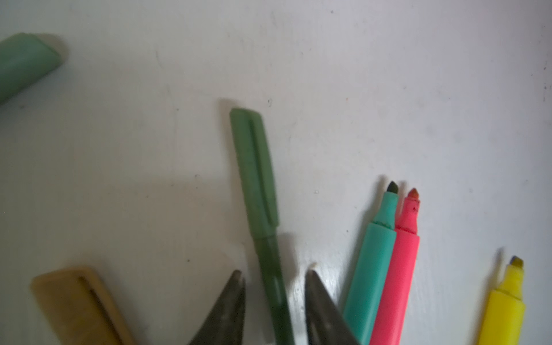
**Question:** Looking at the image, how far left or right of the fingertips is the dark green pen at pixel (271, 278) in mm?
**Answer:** 2 mm to the left

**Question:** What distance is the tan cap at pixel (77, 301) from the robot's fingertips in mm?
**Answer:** 81 mm

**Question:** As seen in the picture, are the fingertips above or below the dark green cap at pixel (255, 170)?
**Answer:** below

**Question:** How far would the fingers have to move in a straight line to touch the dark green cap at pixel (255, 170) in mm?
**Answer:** 52 mm

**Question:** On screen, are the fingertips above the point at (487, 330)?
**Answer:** yes

